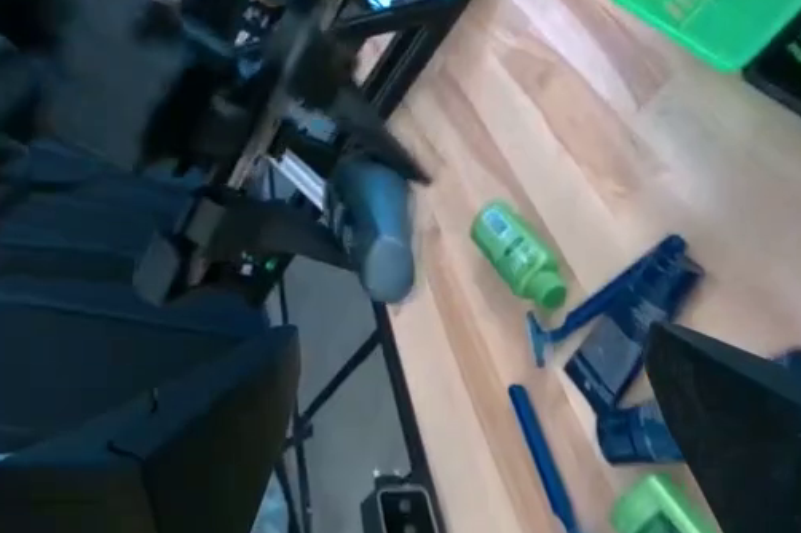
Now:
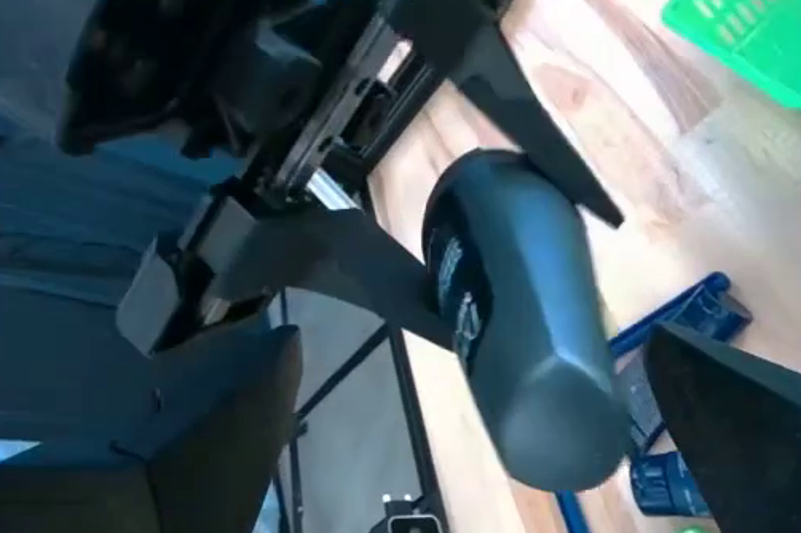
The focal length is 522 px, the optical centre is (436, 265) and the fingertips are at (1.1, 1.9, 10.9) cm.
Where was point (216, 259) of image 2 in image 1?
[198, 236]
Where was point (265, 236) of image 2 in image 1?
[230, 217]
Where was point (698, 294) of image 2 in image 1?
[654, 256]
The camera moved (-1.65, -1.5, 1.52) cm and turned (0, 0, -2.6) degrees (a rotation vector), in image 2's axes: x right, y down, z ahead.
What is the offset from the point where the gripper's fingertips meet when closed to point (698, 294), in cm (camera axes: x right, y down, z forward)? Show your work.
Match in image 1: (654, 256)
Lens distortion: small
Without the rotation = (654, 256) rotated by (0, 0, 2.6) degrees = (654, 266)
Shift in x = 654 - 698 = -44 px
Pixels from centre = 654 - 436 = 218 px
Depth = (focal length * move right - pixels from centre * move ahead) / shift = (522 * (-1.65) - 218 * 1.52) / (-44) = (-861.3 - 331.36) / (-44) = -1192.66 / (-44) = 27.1 cm
Right of the camera = (x - centre x) * depth / focal length = (698 - 436) * 27.1 / 522 = 13.6 cm
Down from the camera = (y - centre y) * depth / focal length = (294 - 265) * 27.1 / 522 = 1.5 cm
From the fingertips = (right, down, depth) - fingertips = (13.6, 1.5, 27.1) - (1.1, 1.9, 10.9) = (12.5, -0.4, 16.2) cm
Between the fingers? no
